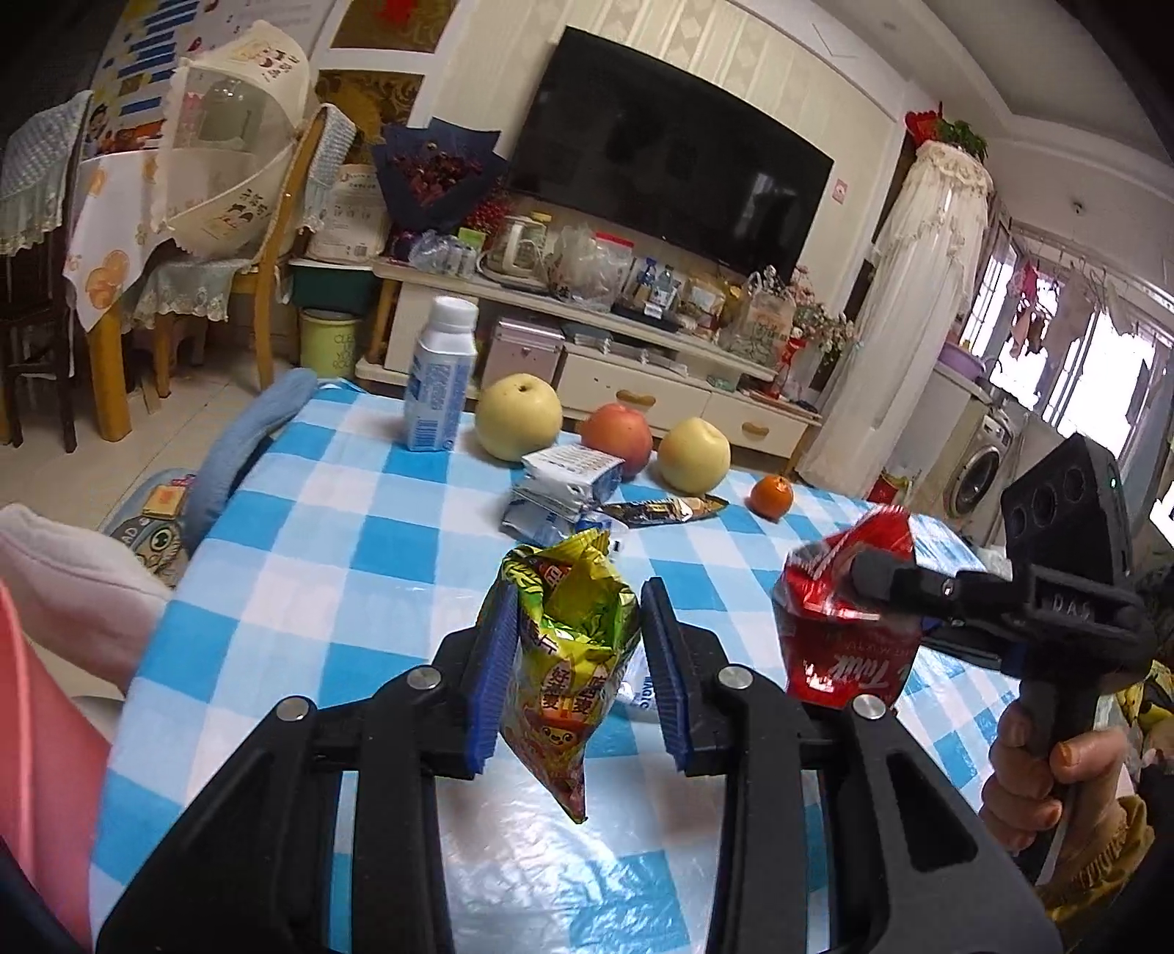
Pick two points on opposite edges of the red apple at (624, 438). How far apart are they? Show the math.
Actual size ≈ 7.2 cm
Opposite edges: (592, 413), (649, 458)
Size in the image = √((649 − 592)² + (458 − 413)²) = 73 px
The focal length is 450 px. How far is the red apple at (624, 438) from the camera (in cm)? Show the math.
Depth = focal length × actual size ÷ size in the image = 450 × 7.2 ÷ 73 = 44.4 cm
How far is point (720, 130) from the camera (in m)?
1.250
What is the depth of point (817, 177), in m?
1.387
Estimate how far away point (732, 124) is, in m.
1.238
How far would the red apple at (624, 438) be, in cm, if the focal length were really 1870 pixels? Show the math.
Depth = focal length × actual size ÷ size in the image = 1870 × 7.2 ÷ 73 = 184.4 cm
